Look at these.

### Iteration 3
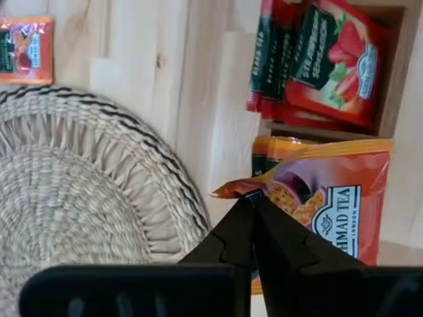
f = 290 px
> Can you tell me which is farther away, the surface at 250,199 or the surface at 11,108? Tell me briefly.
The surface at 11,108 is further away.
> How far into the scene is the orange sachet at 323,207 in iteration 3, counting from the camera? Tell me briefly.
Looks like 101 mm.

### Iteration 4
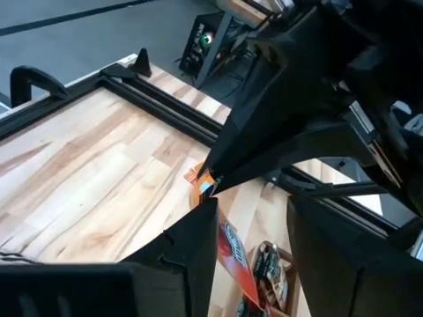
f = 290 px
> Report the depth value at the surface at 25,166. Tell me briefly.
The surface at 25,166 sits about 429 mm away.
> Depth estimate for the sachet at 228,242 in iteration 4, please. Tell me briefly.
Maybe 132 mm.
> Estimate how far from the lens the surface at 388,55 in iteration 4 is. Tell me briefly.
I'd say 102 mm.
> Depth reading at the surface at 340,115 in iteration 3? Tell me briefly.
Roughly 162 mm.
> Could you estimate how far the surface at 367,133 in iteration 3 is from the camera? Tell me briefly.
I'd estimate 170 mm.
